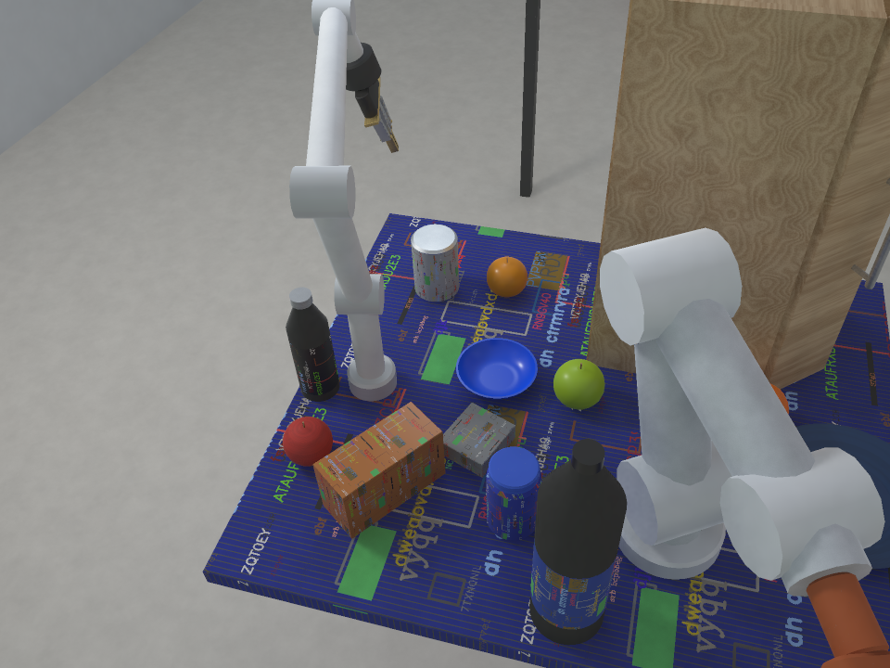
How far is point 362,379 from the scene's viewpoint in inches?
47.76

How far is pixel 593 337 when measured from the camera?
1221 mm

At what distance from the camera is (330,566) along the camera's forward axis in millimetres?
1043

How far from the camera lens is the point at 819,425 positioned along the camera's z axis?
1.142 meters

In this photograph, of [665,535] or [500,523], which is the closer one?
[665,535]

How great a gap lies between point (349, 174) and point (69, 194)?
2.558 meters

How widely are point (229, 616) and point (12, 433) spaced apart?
0.879 metres

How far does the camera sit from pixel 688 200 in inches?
39.94

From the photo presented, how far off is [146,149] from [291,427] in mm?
2479

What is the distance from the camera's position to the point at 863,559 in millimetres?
760

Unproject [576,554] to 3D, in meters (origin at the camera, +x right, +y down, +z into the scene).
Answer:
(0.129, 0.216, 0.818)

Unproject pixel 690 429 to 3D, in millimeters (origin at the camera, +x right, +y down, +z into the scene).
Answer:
(269, 104, 914)

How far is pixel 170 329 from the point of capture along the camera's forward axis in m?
2.540

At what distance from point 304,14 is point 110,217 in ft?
5.429

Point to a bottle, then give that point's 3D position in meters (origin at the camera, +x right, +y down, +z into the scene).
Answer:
[576,545], at (0.127, 0.205, 0.807)

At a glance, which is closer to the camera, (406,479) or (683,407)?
(683,407)

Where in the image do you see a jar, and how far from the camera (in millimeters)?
[513, 493], 982 millimeters

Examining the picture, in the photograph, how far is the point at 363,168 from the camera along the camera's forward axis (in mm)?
3106

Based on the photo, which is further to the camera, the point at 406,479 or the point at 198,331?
the point at 198,331
